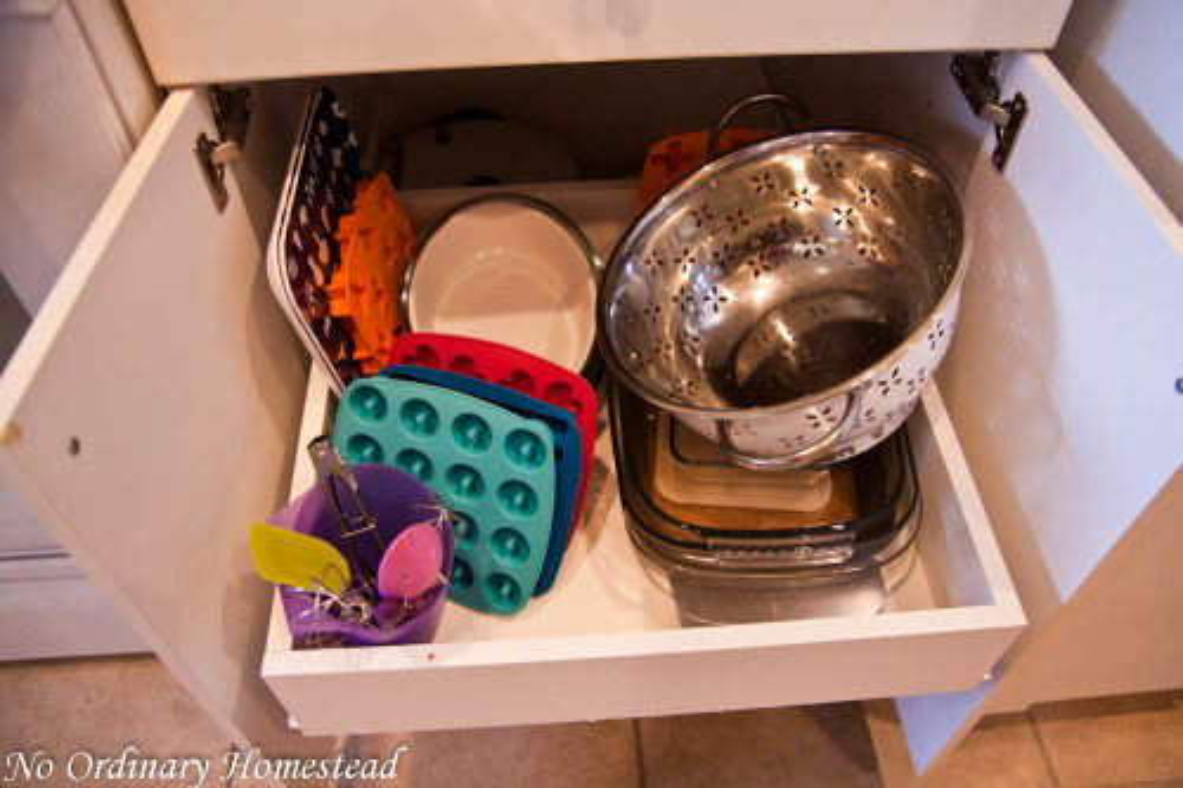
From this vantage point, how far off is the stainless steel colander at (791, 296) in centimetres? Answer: Around 104.7 centimetres.
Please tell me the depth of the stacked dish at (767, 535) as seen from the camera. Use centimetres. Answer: Around 91.9 centimetres.
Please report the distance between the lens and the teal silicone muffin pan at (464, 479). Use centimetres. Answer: Around 90.5 centimetres.
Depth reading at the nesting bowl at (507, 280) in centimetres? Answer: Around 112.7 centimetres.
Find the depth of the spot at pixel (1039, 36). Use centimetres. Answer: Around 89.5 centimetres.
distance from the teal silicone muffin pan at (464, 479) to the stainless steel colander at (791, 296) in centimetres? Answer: Around 31.0 centimetres.
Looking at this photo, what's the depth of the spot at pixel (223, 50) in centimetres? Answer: Around 86.6 centimetres.
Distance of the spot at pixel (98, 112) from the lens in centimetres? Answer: Around 84.1 centimetres.
